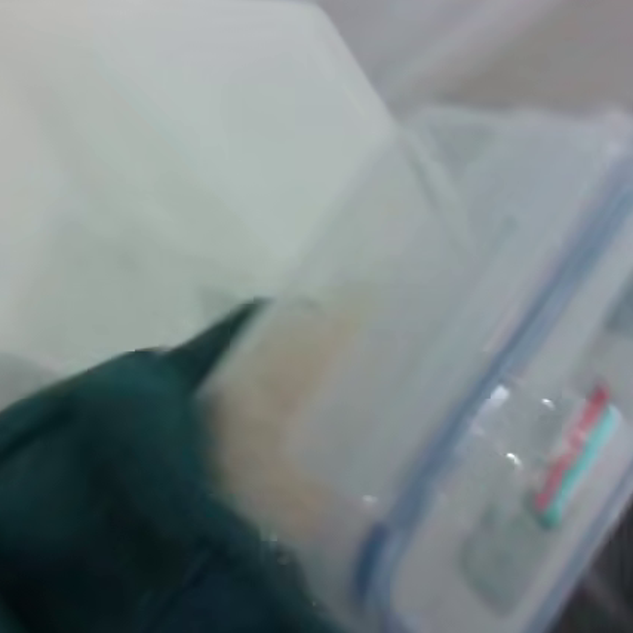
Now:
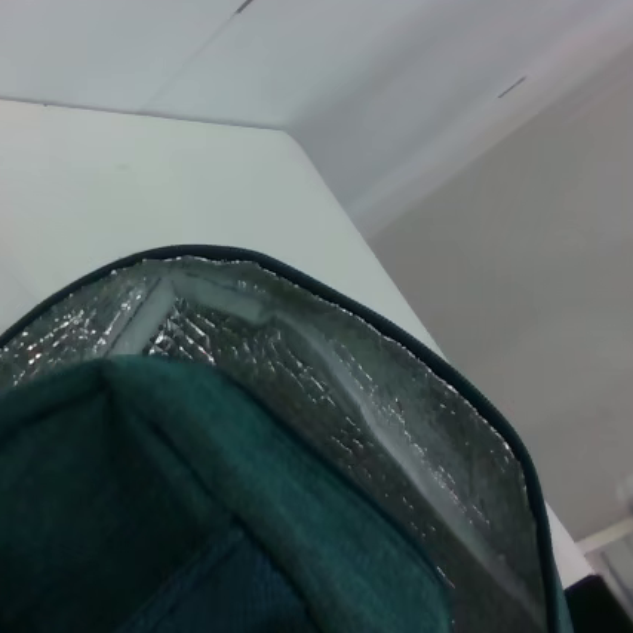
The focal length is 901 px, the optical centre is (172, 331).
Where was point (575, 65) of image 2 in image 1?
out of view
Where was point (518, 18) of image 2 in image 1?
out of view
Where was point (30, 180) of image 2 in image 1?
[58, 72]
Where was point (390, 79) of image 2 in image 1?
out of view
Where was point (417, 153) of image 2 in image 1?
[474, 36]
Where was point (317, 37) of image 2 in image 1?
out of view
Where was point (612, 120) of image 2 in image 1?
out of view
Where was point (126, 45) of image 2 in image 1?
out of view
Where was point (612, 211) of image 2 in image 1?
out of view
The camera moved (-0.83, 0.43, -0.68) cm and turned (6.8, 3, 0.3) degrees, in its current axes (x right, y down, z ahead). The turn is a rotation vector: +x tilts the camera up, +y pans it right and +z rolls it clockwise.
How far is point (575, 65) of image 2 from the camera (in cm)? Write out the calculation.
Same point in image 1: out of view, so can't triangulate
Estimated depth ≈ 121.6 cm
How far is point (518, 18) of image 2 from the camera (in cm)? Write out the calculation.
Same point in image 1: out of view, so can't triangulate
Estimated depth ≈ 89.5 cm
